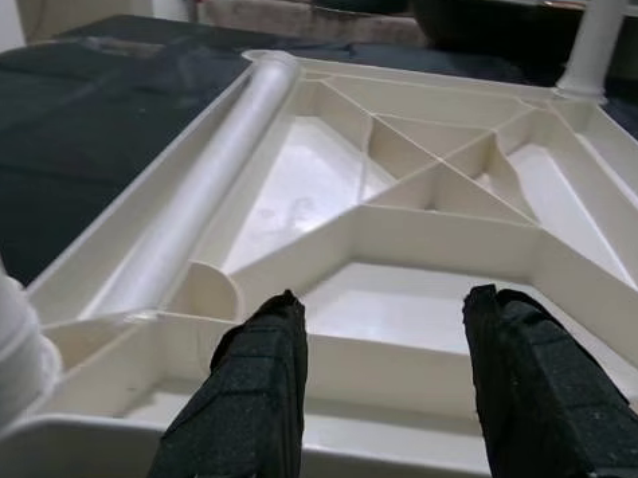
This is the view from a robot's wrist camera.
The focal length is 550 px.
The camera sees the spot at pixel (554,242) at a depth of 23.7 cm.
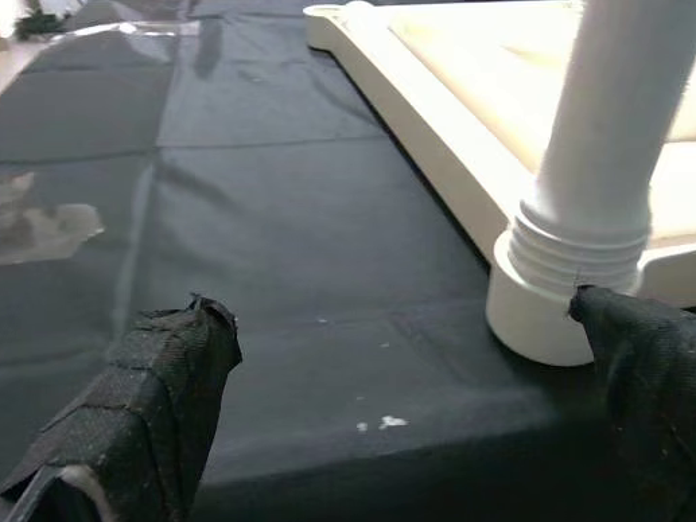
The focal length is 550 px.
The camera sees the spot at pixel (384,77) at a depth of 41.7 cm.
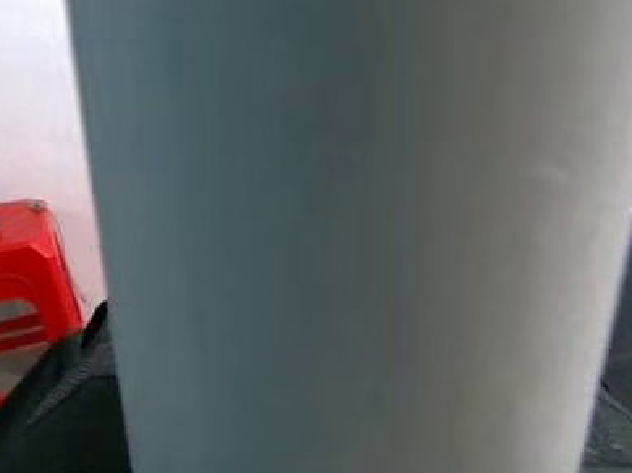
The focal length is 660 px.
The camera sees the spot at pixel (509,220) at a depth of 5.0 cm.
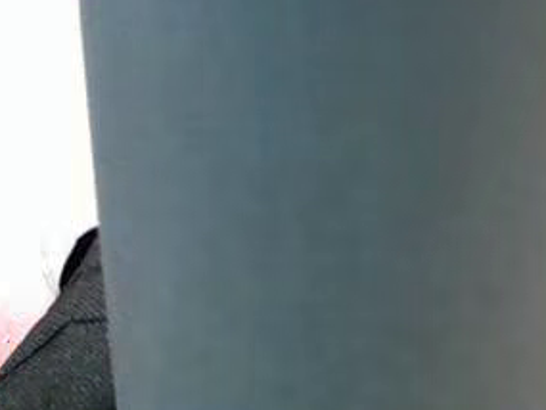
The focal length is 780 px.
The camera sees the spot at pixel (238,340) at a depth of 5.5 cm.
